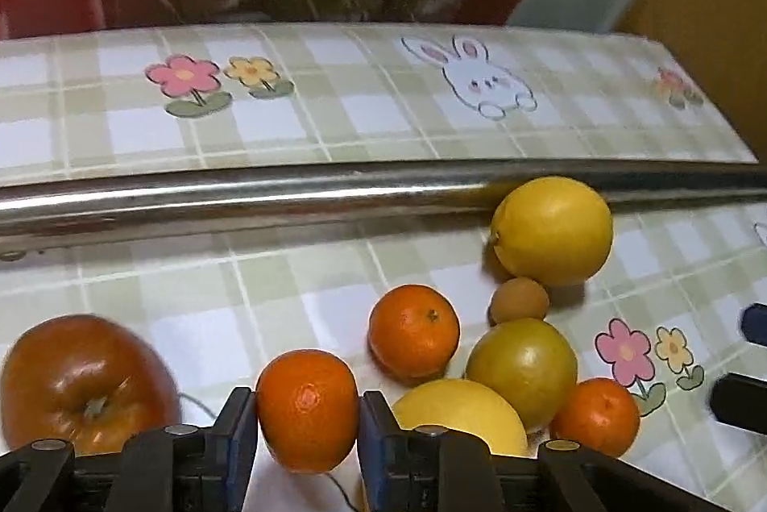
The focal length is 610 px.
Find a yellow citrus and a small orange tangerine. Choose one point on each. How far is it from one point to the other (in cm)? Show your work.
Yellow citrus: pixel (464, 411), depth ≈ 18.7 cm
Small orange tangerine: pixel (305, 420), depth ≈ 14.4 cm
Gap in the image plane ≈ 5.3 cm
Depth gap = 18.7 - 14.4 = 4.3 cm
Distance = √(gap in the image plane² + depth gap²) = √(5.3² + 4.3²) = 6.8 cm
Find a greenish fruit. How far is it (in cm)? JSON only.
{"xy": [521, 372], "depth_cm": 21.4}
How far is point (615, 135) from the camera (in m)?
0.395
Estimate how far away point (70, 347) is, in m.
0.161
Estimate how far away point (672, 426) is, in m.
0.262
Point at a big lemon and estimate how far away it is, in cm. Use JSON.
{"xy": [552, 228], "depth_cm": 25.4}
